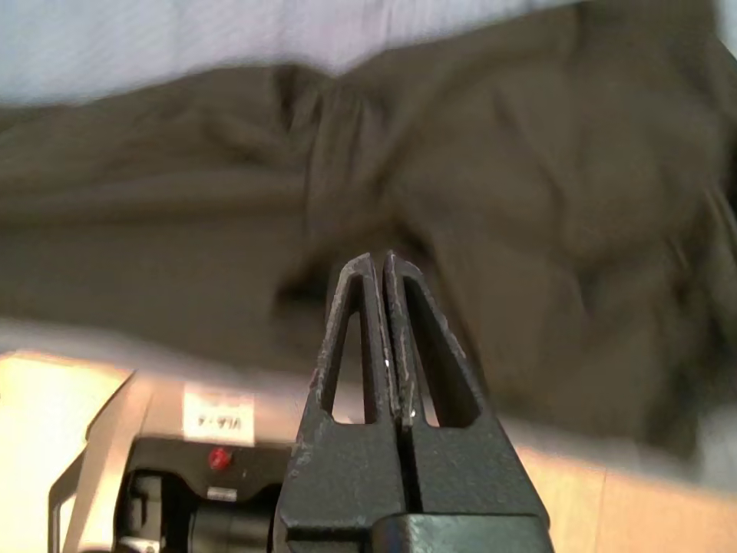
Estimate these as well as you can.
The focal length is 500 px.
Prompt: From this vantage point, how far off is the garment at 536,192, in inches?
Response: 8.9in.

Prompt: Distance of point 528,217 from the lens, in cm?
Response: 22.9cm.

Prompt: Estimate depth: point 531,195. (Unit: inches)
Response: 8.9in.

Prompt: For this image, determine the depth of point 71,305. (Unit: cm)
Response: 26.9cm.

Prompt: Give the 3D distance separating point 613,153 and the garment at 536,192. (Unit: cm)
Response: 3.7cm.

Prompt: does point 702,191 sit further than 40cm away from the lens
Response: No.

